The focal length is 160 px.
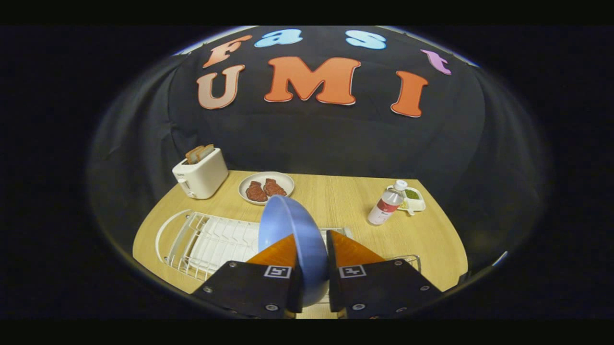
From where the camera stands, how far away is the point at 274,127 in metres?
0.55

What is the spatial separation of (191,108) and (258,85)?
0.37 metres

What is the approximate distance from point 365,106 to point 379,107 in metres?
0.05

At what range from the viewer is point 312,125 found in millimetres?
539

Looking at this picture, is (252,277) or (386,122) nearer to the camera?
(252,277)

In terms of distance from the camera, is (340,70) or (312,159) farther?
(312,159)

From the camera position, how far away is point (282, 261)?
8.2 centimetres

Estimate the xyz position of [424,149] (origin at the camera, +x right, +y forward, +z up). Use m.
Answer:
(0.501, 0.553, 0.148)

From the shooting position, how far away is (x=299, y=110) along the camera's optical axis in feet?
1.66

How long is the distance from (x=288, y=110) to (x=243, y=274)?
0.56 m

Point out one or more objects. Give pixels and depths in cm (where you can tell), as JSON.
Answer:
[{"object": "plastic water bottle", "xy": [386, 204]}, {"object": "blue plate", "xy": [288, 225]}, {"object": "white wire dish rack", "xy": [201, 239]}, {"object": "white toaster", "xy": [200, 175], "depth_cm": 41.5}, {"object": "small white tray", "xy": [415, 199], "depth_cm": 49.6}]

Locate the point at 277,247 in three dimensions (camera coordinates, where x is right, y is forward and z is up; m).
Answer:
(-0.024, 0.102, -0.057)

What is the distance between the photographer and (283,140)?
586 millimetres

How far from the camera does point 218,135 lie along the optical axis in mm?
589

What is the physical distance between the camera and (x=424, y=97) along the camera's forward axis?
409 mm

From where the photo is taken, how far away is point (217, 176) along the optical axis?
505 mm

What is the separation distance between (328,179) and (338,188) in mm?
64

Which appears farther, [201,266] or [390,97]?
[390,97]
